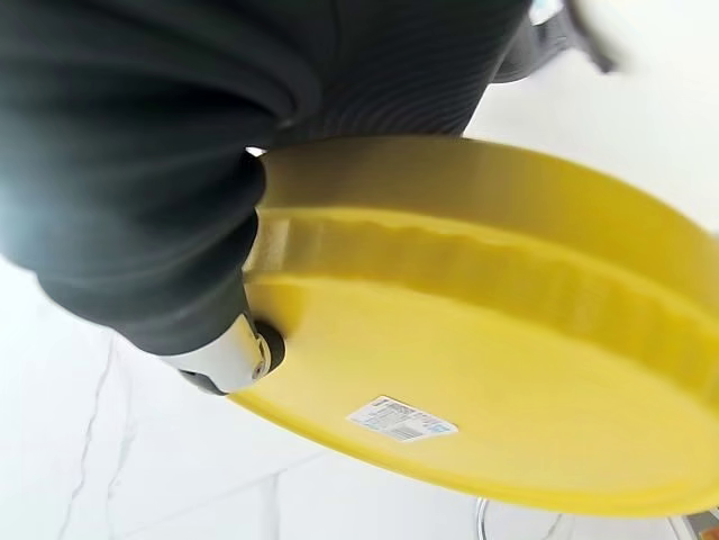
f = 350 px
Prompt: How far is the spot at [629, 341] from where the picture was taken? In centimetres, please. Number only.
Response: 7.3

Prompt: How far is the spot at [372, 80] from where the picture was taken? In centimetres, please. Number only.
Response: 8.7

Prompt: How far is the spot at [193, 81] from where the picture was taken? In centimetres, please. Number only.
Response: 4.8

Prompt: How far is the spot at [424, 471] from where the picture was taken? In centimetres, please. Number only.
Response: 20.0

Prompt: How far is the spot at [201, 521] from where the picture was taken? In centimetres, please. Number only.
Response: 69.1

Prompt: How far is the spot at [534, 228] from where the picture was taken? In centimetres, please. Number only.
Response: 7.1

